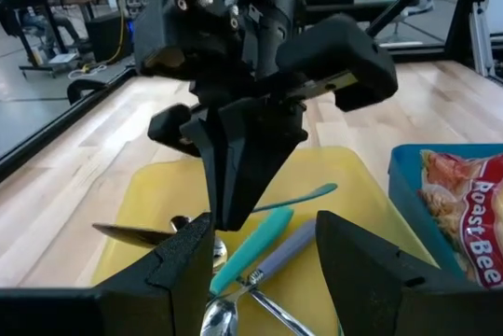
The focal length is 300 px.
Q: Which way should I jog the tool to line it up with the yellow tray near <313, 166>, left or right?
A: Right
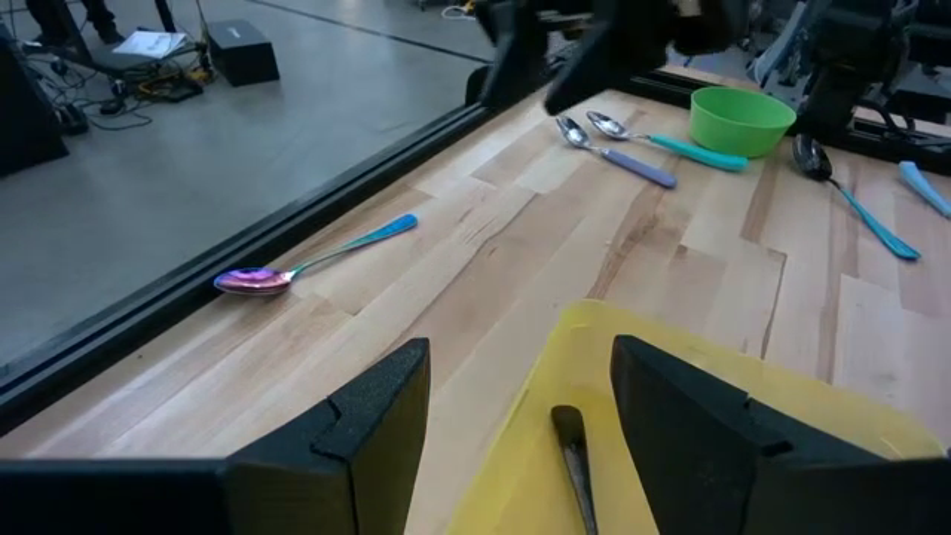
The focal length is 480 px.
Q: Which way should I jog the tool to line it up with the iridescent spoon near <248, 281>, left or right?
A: Left
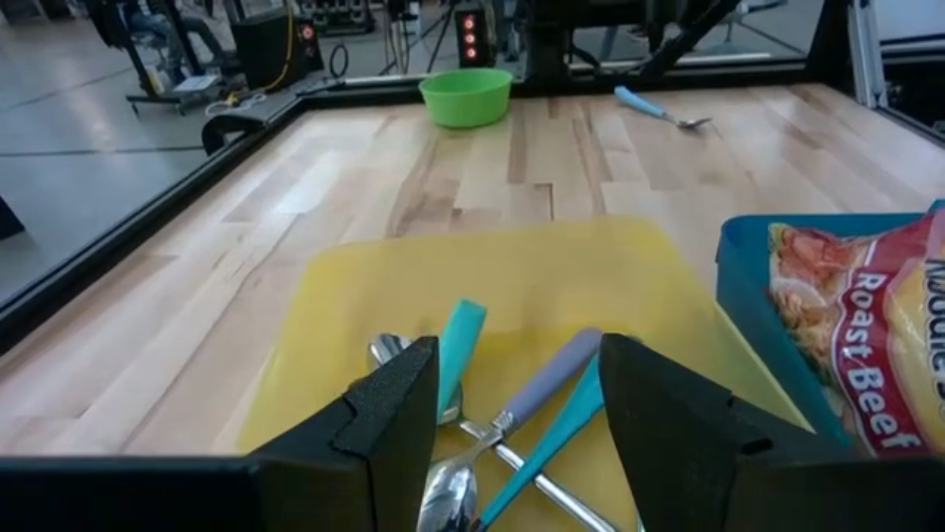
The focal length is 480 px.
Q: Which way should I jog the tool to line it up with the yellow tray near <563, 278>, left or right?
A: Right
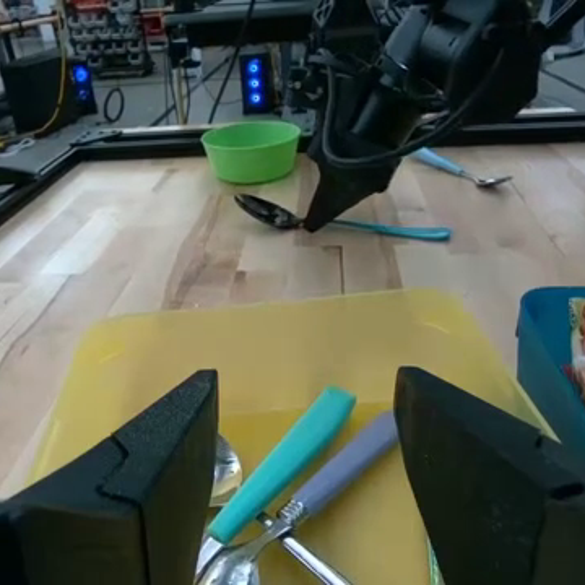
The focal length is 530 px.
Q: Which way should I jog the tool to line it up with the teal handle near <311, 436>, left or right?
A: Right
